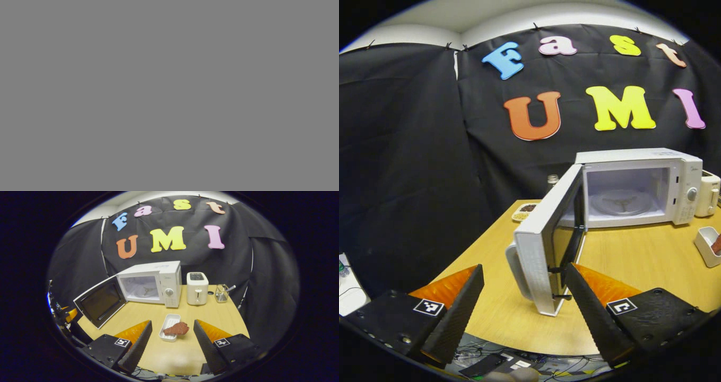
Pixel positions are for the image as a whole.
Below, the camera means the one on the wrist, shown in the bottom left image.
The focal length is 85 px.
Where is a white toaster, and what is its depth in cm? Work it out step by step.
Position in the image: (197, 287)
Opposite edges: (186, 288), (208, 288)
Size in pixels = 208 - 186 = 22 px
True size ~ 12.3 cm
Depth = focal length * true size / size in pixels = 85 * 12.3 / 22 = 47.5 cm
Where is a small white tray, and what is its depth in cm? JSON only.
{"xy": [169, 324], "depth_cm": 37.9}
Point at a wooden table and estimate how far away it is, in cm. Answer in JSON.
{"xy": [169, 350], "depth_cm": 25.6}
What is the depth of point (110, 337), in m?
0.064
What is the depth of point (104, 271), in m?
0.879
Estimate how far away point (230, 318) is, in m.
0.345
